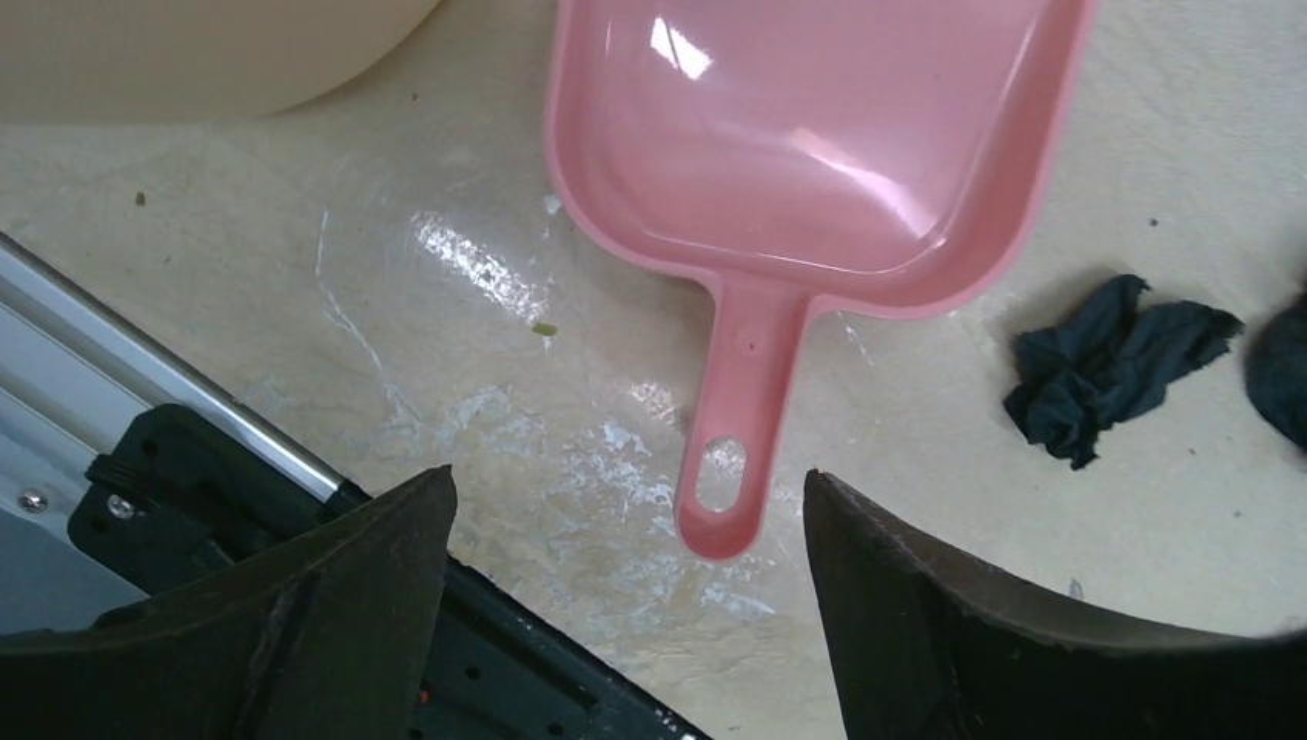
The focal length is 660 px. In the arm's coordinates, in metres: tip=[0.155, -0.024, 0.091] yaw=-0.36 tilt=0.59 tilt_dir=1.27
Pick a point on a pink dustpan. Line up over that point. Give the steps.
Pink dustpan: pixel (800, 145)
Where the gripper would land: (647, 384)
Error right in the picture ≈ 0.047 m
Error up in the picture ≈ 0.079 m
Picture right, in the arm's axes = (cos(yaw), sin(yaw)) = (cos(-0.36), sin(-0.36)) = (0.936, -0.352)
Picture up, in the arm's axes = (-sin(yaw), cos(yaw)) = (0.352, 0.936)
Move = error right · picture right + error up · picture up = 0.047 · (0.936, -0.352) + 0.079 · (0.352, 0.936) = (0.072, 0.057) m
Goal = tip + move = (0.155, -0.024) + (0.072, 0.057) = (0.227, 0.033) m
Length of the move = √(0.072² + 0.057²) = 0.092 m
Lined up already (within 0.02 m)? 0.092 ≥ 0.02, so no
